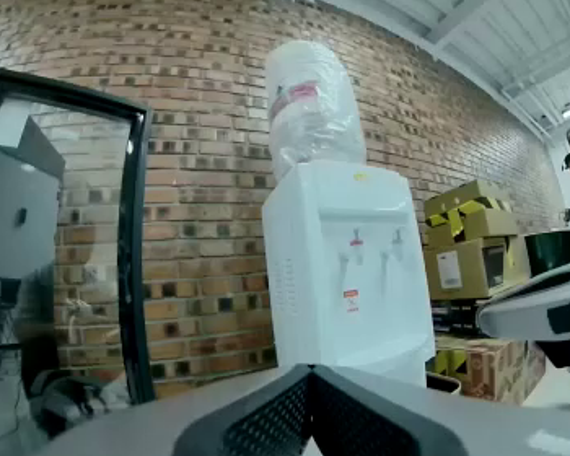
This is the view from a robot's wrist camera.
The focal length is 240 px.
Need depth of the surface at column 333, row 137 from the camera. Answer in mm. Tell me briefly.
Roughly 546 millimetres from the viewpoint.
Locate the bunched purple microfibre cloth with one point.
I don't see the bunched purple microfibre cloth anywhere in the frame.
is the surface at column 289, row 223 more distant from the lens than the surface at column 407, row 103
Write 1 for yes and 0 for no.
0
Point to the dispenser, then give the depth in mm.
column 347, row 285, 455 millimetres
